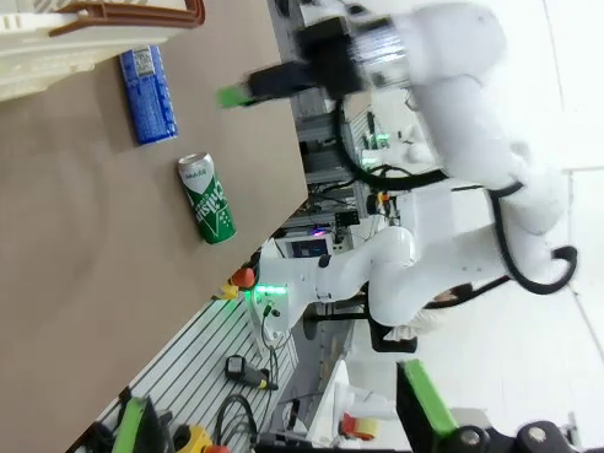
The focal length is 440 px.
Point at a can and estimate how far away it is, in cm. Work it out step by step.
Location: (208, 199)
Edge pixels: (191, 155), (223, 241)
Size in the image = √((223 − 191)² + (241 − 155)²) = 92 px
Actual size ≈ 14.0 cm
Depth = focal length × actual size / size in the image = 440 × 14.0 / 92 = 67.0 cm
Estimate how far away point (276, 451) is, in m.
0.883
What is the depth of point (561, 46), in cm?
311.3
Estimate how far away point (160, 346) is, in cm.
58.2
